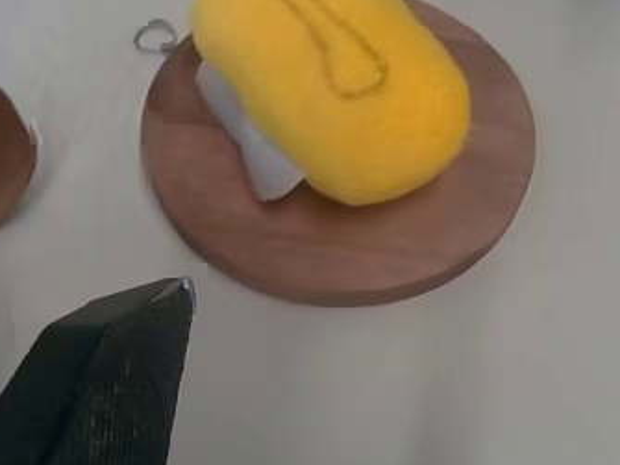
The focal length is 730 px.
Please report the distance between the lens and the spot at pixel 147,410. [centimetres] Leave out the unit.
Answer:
8.7
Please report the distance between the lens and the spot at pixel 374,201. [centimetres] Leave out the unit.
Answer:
23.2
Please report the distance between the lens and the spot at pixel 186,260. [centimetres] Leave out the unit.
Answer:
25.0
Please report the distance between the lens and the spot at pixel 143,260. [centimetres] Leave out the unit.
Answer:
25.1
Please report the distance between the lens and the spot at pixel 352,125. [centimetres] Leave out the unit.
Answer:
21.8
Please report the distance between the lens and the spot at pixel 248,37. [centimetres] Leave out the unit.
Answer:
23.2
